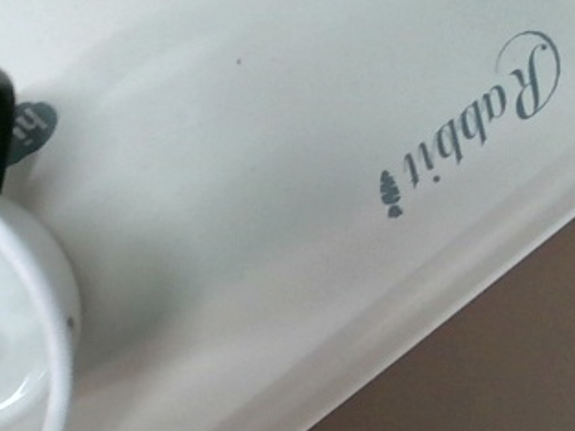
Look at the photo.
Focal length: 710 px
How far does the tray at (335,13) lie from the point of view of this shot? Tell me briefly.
Roughly 25.6 centimetres.
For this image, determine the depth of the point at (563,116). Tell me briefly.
Maybe 27.5 centimetres.
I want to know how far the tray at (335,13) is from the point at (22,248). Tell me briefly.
My estimate is 14.9 centimetres.
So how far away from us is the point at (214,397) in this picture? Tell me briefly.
It's 24.9 centimetres away.
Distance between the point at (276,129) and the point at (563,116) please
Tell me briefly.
They're about 10.6 centimetres apart.
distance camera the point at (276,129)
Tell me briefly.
Looks like 25.3 centimetres.
